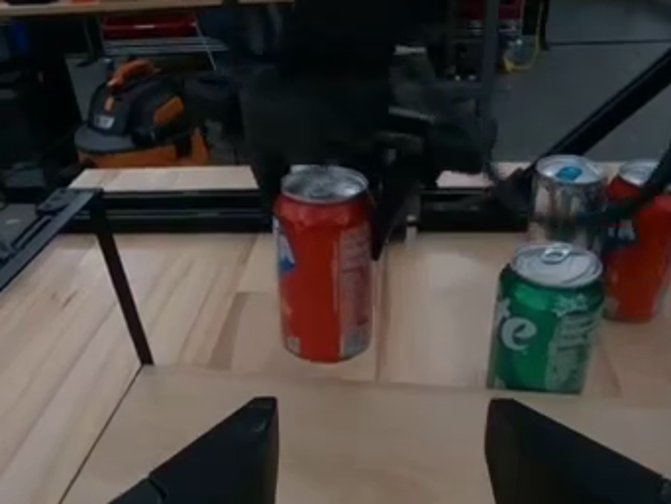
Question: Pretend the robot grabs the green can located at (550, 293) and brings it to the red can located at (322, 204). Does the gripper carry it left or right in the frame?
Answer: Left

Question: State whether the silver-topped can located at (567, 189) lies to the right or left of the red can located at (322, 204) as seen in the image.
Answer: Right

Question: width of the green can located at (550, 293) more than 5 in? Answer yes or no.
Answer: No

Question: With the red can located at (322, 204) as the fixed target, is the green can located at (550, 293) moved down or up in the image?
Answer: Up

Question: I need the image direction: is the silver-topped can located at (567, 189) up or down from the green can located at (550, 293) in this shot?
Answer: Up

